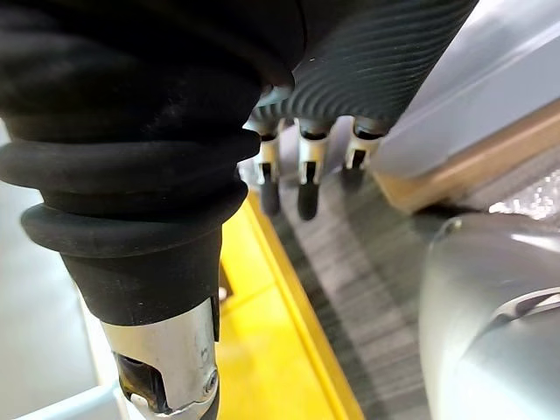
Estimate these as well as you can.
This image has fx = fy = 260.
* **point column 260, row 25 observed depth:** 4.7 centimetres.
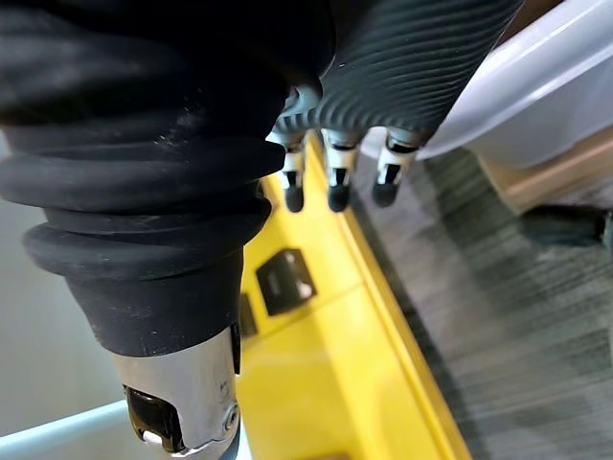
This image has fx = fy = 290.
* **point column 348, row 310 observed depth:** 52.4 centimetres.
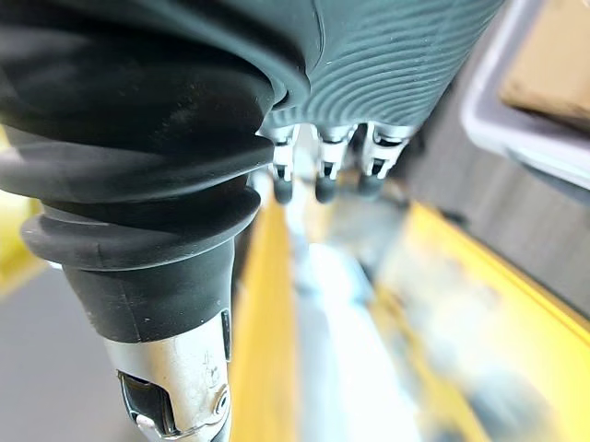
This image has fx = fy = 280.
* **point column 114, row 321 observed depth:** 5.5 centimetres.
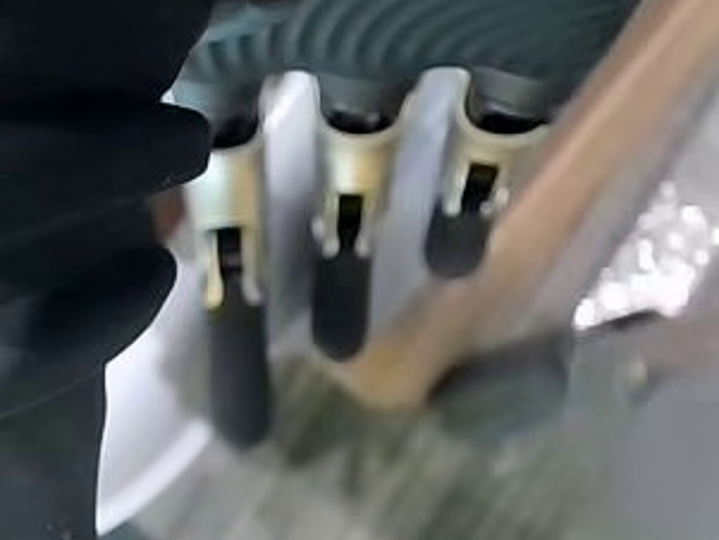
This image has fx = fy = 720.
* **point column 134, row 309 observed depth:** 5.7 centimetres.
